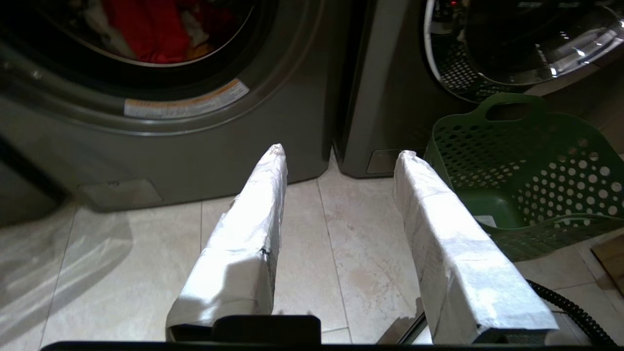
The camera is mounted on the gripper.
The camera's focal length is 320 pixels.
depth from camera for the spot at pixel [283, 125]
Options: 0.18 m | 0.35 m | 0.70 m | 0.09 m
0.70 m
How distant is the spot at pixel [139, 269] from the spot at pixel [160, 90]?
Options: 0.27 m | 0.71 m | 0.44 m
0.44 m
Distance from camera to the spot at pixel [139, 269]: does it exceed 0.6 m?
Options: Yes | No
Yes
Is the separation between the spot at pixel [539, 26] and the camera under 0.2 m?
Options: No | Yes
No
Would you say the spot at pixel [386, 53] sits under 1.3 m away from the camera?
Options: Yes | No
Yes
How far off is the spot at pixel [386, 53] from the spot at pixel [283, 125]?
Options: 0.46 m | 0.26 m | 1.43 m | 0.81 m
0.26 m
